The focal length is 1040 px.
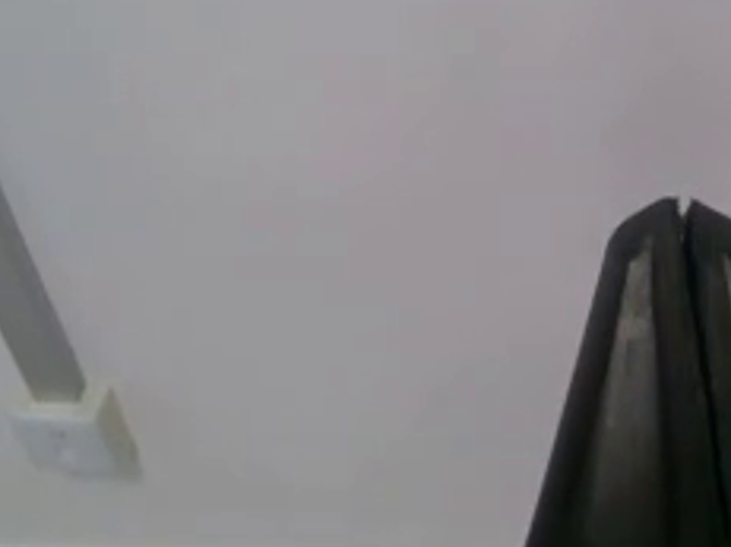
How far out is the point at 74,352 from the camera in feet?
2.517

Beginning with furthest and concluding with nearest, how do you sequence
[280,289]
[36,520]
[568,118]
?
1. [36,520]
2. [280,289]
3. [568,118]

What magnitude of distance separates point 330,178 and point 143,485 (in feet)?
1.176

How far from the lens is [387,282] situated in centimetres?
67.3

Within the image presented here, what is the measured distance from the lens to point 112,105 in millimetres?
618

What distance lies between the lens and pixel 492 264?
2.122 ft

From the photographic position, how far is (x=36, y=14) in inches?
23.18

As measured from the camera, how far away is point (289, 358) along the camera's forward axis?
73.5 centimetres

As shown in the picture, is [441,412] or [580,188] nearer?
[580,188]

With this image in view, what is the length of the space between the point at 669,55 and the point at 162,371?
1.380 feet

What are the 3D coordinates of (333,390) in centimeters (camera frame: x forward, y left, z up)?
(75.1, 1.9, -8.2)

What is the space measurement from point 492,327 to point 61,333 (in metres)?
0.290

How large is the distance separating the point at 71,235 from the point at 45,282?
0.050 m

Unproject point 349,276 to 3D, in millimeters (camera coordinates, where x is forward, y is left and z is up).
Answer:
(674, 7, -2)

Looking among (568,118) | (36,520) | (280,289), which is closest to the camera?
(568,118)

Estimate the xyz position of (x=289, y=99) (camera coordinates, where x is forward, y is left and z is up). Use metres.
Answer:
(0.593, 0.039, 0.096)

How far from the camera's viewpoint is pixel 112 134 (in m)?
0.632

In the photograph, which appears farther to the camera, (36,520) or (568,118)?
(36,520)

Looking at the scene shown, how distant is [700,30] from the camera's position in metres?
0.514

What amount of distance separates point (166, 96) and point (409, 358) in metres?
0.234

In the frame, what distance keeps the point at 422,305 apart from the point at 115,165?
19.9cm

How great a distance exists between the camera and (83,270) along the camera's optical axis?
710mm

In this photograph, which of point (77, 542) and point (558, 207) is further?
point (77, 542)
